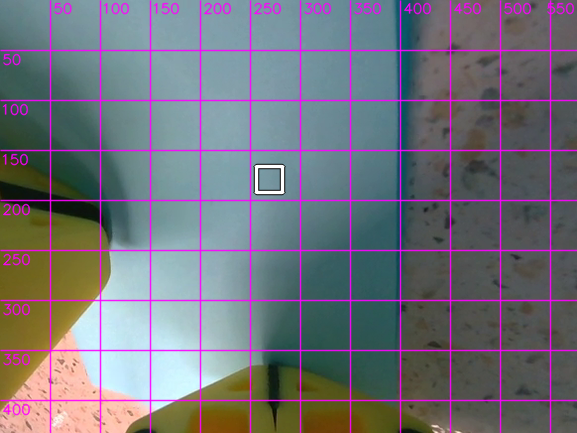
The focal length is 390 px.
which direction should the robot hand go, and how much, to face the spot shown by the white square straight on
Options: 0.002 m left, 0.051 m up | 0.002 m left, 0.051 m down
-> 0.002 m left, 0.051 m up
